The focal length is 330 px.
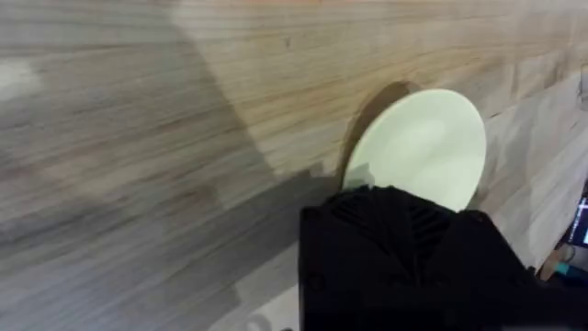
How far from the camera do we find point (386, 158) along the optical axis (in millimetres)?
204

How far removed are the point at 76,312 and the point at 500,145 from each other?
40.6cm

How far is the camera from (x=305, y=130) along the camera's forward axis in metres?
0.170

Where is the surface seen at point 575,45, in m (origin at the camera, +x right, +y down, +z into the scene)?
(0.399, -0.173, 0.470)

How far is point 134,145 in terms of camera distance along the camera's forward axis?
11.7cm

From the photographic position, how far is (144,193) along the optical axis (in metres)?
0.124

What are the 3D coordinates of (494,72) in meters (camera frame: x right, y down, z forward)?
(0.188, -0.089, 0.309)

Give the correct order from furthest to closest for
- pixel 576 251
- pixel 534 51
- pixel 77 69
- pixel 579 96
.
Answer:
1. pixel 576 251
2. pixel 579 96
3. pixel 534 51
4. pixel 77 69

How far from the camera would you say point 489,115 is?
1.074 ft

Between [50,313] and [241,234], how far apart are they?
76 mm

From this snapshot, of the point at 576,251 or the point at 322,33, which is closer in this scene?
the point at 322,33

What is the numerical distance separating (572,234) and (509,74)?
2.316m

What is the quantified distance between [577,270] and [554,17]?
242.4 cm

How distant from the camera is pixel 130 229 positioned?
0.124 metres

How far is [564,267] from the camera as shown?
7.022 feet

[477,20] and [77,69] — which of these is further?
[477,20]

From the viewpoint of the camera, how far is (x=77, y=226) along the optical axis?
112mm

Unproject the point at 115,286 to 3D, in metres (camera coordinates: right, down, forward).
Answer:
(-0.066, 0.044, 0.126)

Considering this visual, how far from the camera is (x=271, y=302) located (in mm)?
187

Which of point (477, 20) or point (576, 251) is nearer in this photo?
point (477, 20)

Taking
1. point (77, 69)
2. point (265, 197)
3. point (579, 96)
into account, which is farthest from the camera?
point (579, 96)

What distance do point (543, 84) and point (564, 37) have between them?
2.77 inches

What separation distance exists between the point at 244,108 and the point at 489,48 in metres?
0.252
